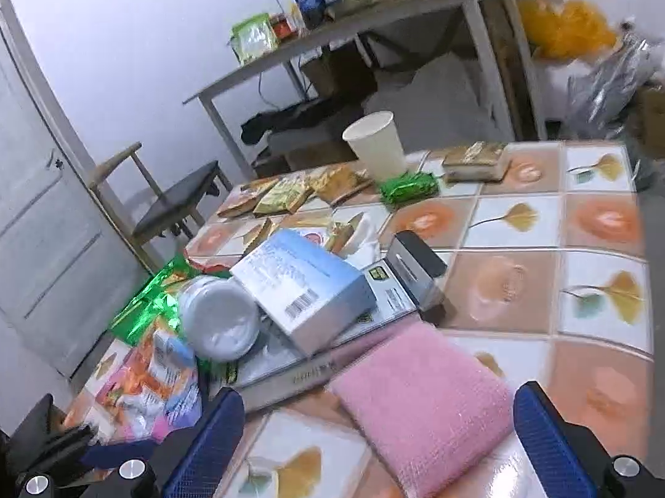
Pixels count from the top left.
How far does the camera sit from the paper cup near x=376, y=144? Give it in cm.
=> 46.9
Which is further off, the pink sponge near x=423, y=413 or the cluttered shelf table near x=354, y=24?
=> cluttered shelf table
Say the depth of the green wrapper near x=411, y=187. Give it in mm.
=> 438
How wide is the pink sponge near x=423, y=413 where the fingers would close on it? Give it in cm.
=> 8.1
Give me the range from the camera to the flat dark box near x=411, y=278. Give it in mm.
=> 298
